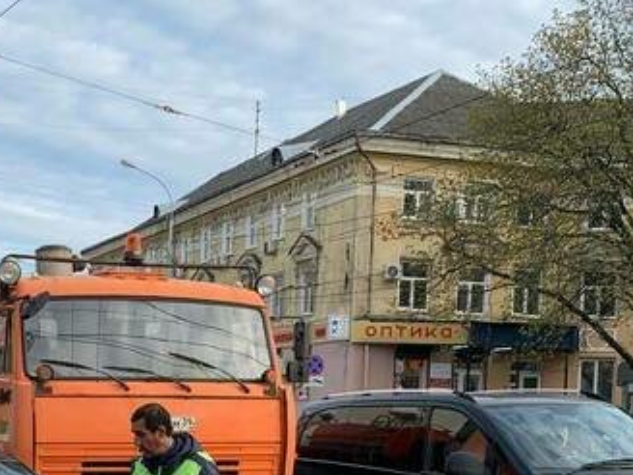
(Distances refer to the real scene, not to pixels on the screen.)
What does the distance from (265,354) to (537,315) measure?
24.7 metres

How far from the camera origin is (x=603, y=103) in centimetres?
2907

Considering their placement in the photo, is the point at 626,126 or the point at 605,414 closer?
the point at 605,414

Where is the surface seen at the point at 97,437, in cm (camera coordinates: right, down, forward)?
(-168, 154, 913)

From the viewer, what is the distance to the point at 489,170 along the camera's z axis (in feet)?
101

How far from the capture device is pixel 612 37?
1171 inches

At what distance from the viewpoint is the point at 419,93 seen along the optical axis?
167 feet

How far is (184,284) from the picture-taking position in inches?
410

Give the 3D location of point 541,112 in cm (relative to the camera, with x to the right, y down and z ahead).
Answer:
(511, -284, 2911)

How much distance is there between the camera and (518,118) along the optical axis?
96.5ft

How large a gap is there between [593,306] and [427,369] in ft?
53.0

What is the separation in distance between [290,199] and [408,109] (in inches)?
256

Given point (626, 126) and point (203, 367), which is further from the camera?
point (626, 126)

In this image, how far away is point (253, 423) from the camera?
9827mm

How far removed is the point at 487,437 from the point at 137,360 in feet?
9.35

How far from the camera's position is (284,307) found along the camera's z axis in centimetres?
5207

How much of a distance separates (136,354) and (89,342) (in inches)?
15.6

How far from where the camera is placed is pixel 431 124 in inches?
1915

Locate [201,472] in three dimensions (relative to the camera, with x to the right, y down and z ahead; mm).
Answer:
(-574, 1178, 6002)

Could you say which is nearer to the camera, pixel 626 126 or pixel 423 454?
pixel 423 454

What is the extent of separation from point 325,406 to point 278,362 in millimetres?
1853
